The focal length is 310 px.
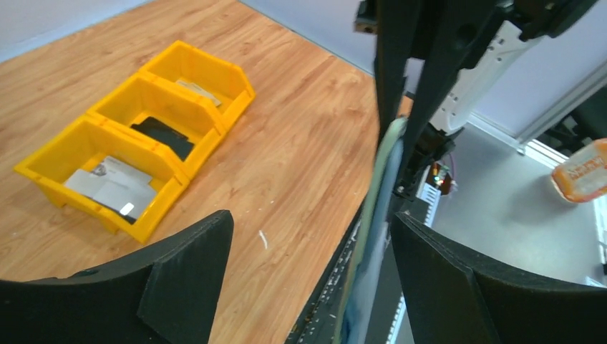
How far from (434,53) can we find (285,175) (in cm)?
46.6

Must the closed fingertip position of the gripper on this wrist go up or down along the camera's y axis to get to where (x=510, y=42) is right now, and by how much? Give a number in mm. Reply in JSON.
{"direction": "up", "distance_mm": 190}

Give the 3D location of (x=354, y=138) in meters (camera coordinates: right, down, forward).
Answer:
(0.101, -0.081, 0.685)

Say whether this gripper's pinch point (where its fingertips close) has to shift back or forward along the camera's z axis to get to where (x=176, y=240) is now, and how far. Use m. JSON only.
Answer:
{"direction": "back", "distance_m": 0.049}

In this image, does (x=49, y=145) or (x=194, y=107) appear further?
(x=194, y=107)

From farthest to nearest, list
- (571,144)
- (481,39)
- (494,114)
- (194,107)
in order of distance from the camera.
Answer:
(571,144) → (494,114) → (194,107) → (481,39)

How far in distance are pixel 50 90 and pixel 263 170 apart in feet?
1.371

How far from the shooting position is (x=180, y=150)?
0.553m

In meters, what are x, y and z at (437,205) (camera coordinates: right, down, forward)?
(0.267, 0.062, 0.640)

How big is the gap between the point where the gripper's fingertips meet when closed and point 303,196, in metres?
0.422

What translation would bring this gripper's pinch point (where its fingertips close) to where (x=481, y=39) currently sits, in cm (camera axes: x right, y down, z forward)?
(9.0, -8.9, 1.0)

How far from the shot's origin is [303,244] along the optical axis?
1.699 feet

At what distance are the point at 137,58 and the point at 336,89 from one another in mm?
450

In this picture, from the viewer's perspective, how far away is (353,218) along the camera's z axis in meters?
0.572

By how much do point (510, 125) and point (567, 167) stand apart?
0.167 meters

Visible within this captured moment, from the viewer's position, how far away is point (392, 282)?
51.8 centimetres

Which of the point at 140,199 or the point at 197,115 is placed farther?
the point at 197,115

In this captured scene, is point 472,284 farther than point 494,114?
No

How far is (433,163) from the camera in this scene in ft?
2.308

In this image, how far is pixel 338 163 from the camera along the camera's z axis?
2.082 ft

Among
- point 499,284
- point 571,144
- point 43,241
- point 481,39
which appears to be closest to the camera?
point 499,284

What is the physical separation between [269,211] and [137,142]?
23.1 cm

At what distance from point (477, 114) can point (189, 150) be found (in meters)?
0.750

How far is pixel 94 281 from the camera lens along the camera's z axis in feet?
0.202

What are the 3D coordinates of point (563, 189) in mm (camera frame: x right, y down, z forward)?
(616, 34, 738)

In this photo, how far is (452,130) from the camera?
1.739ft

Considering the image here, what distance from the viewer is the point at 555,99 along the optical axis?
734 mm
